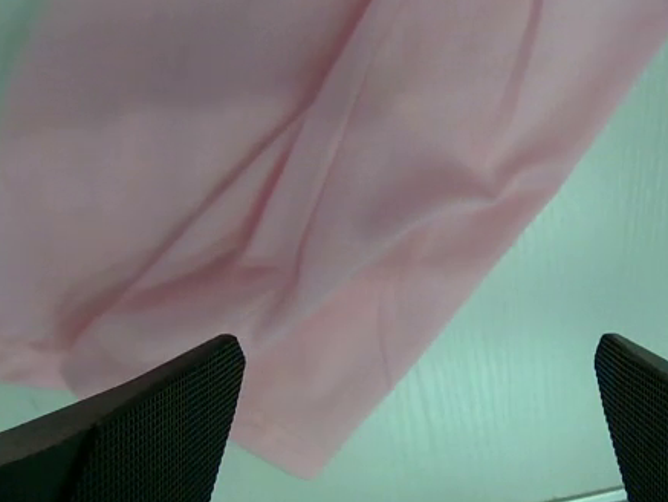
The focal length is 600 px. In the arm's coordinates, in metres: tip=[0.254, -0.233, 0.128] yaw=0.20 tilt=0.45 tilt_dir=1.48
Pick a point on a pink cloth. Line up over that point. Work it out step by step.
Pink cloth: pixel (292, 112)
Where the gripper would land: (383, 193)
Gap right in the picture ≈ -0.035 m
Gap up in the picture ≈ 0.035 m
Picture right, in the arm's axes = (cos(yaw), sin(yaw)) = (cos(0.20), sin(0.20)) = (0.980, 0.199)
Picture up, in the arm's axes = (-sin(yaw), cos(yaw)) = (-0.199, 0.980)
Move = gap right × picture right + gap up × picture up = -0.035 × (0.980, 0.199) + 0.035 × (-0.199, 0.980) = (-0.041, 0.027) m
Target = tip + move = (0.254, -0.233) + (-0.041, 0.027) = (0.213, -0.206) m
Length of the move = √((-0.041)² + 0.027²) = 0.049 m
Lined up before the move (within 0.02 m)? 0.049 ≥ 0.02, so no
